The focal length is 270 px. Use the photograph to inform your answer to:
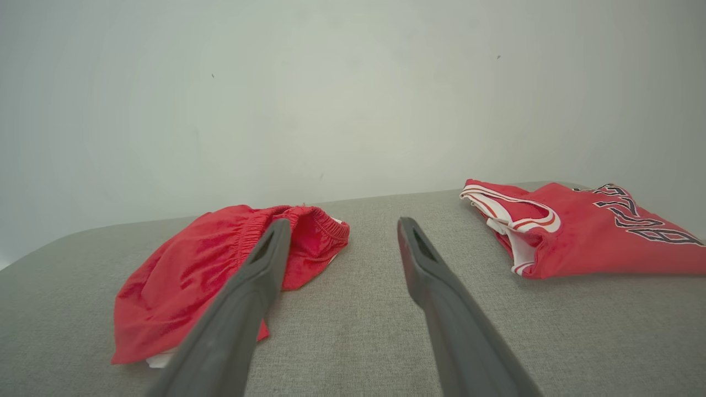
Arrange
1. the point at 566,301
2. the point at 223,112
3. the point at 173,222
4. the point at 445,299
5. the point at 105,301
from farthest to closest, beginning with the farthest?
the point at 223,112 > the point at 173,222 > the point at 105,301 > the point at 566,301 > the point at 445,299

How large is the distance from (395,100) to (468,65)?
14.6 centimetres

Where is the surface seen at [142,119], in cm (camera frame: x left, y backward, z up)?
(47.4, -58.9, 22.1)

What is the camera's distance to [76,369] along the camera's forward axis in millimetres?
225

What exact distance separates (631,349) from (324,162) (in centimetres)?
54.6

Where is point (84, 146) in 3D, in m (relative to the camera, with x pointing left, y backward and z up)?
(0.656, -0.626, 0.173)

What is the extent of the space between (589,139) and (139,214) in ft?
3.530

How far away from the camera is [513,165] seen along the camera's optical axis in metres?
0.578

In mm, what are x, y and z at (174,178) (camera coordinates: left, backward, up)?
(435, -645, 97)

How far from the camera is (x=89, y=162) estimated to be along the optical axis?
0.643 meters

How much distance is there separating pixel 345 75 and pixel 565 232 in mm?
457

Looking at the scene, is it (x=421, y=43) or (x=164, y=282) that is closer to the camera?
(x=164, y=282)

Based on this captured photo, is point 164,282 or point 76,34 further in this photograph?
point 76,34

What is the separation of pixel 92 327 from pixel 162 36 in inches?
21.67

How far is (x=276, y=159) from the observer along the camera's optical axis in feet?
2.001

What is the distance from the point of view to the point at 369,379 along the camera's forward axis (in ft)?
0.625

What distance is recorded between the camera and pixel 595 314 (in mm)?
210

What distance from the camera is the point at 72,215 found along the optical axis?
0.716 m

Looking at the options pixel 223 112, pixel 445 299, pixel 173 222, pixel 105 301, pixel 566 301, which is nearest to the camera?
pixel 445 299

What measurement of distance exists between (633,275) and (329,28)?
57.1 centimetres

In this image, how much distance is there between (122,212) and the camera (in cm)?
69.8

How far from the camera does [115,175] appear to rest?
2.142ft

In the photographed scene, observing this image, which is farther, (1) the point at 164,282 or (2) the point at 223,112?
(2) the point at 223,112
